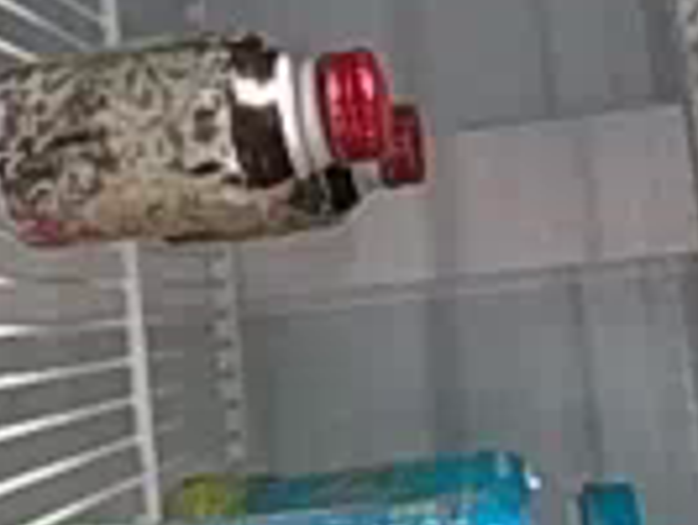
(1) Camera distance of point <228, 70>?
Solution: Approx. 0.358 metres
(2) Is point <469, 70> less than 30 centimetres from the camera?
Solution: Nope
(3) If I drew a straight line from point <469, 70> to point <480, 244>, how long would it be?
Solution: Approx. 0.104 metres
